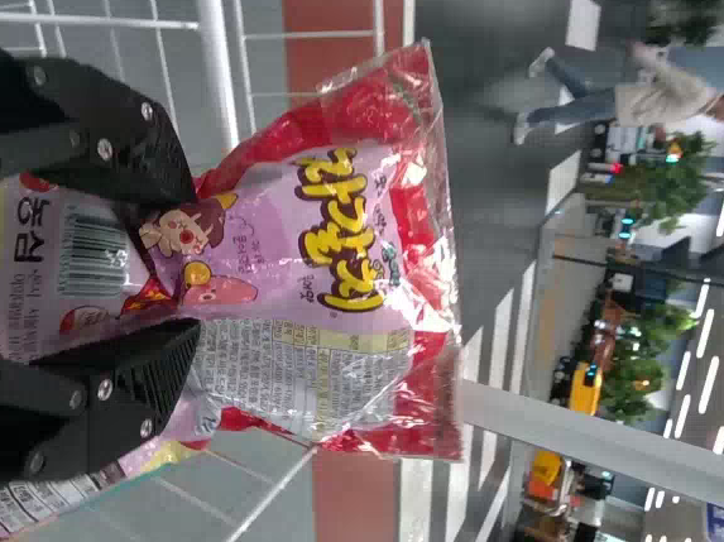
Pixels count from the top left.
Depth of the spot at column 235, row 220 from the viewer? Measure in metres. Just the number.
0.160

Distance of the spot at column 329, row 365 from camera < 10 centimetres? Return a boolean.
False

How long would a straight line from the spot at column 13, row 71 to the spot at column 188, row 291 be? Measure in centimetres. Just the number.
7.9

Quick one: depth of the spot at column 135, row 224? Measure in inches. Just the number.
6.4

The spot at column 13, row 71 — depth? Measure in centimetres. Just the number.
10.3

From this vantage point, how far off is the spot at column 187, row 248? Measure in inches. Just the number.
6.3

